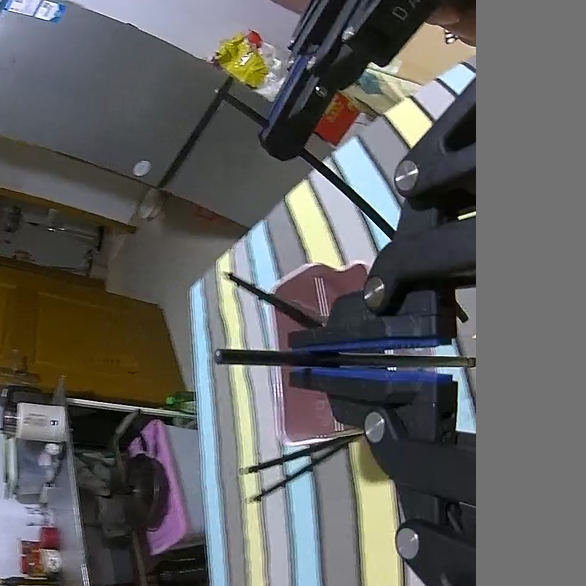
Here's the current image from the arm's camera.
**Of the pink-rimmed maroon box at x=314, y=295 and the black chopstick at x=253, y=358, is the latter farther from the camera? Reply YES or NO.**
NO

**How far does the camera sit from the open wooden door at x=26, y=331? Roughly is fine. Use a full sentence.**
Seen from the camera, the open wooden door at x=26, y=331 lies at a depth of 62 inches.

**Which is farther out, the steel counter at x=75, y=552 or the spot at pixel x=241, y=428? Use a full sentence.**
Between the steel counter at x=75, y=552 and the spot at pixel x=241, y=428, the one lying at greater depth is the steel counter at x=75, y=552.

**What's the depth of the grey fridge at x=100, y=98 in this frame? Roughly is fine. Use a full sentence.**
The depth at the grey fridge at x=100, y=98 is 40 inches.

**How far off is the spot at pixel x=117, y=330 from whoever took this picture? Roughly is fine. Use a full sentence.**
The distance between the lens and the spot at pixel x=117, y=330 is 78 inches.

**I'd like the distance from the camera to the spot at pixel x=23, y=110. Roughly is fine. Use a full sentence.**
The range from the camera to the spot at pixel x=23, y=110 is 37 inches.

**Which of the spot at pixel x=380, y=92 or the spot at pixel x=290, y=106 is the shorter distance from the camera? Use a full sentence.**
Of the spot at pixel x=290, y=106 and the spot at pixel x=380, y=92, the one nearer the lens is the spot at pixel x=290, y=106.

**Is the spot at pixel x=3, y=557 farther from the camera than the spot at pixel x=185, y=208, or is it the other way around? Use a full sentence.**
When the spot at pixel x=3, y=557 and the spot at pixel x=185, y=208 are compared by camera distance, the farther is the spot at pixel x=185, y=208.

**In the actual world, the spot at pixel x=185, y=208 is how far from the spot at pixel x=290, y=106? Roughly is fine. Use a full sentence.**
The distance of the spot at pixel x=185, y=208 from the spot at pixel x=290, y=106 is about 98 inches.

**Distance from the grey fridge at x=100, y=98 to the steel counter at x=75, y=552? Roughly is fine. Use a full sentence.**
The Euclidean distance from the steel counter at x=75, y=552 to the grey fridge at x=100, y=98 measures 57 inches.

